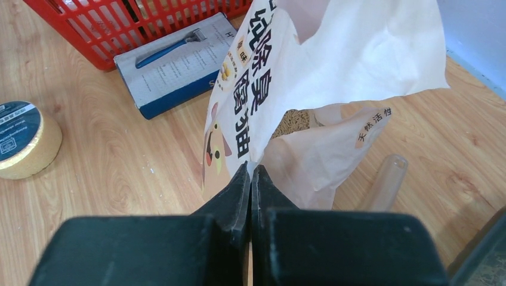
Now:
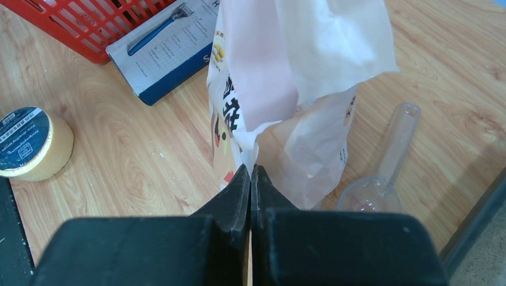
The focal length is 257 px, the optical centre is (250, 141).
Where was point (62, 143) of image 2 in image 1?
[49, 144]
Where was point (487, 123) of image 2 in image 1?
[465, 184]
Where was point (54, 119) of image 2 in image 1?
[45, 117]
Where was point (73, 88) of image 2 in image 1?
[71, 90]
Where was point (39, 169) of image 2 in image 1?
[18, 167]
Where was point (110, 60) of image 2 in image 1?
[115, 69]
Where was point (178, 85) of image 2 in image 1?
[180, 104]
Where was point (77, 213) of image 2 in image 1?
[49, 219]
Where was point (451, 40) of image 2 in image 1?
[437, 103]
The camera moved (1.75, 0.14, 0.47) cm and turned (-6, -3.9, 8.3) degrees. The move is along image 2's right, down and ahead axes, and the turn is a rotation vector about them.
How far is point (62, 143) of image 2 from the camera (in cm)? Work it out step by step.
Same point in image 1: (49, 144)
Lens distortion: small
With the camera's turn undone = (49, 144) rotated by (6, 3.9, -8.3) degrees = (77, 144)
Shift in x = 77 - 62 = 15 px
Pixels from centre = 77 - 250 = -173 px
Depth = (focal length * move right - pixels from centre * move ahead) / shift = (257 * 1.75 - (-173) * 0.47) / 15 = (449.75 - (-81.31)) / 15 = 531.06 / 15 = 35.4 cm
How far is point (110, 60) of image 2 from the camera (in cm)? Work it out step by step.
Same point in image 1: (115, 69)
Lens distortion: small
With the camera's turn undone = (115, 69) rotated by (6, 3.9, -8.3) degrees = (122, 61)
Shift in x = 122 - 110 = 12 px
Pixels from centre = 122 - 250 = -128 px
Depth = (focal length * move right - pixels from centre * move ahead) / shift = (257 * 1.75 - (-128) * 0.47) / 12 = (449.75 - (-60.16)) / 12 = 509.91 / 12 = 42.5 cm
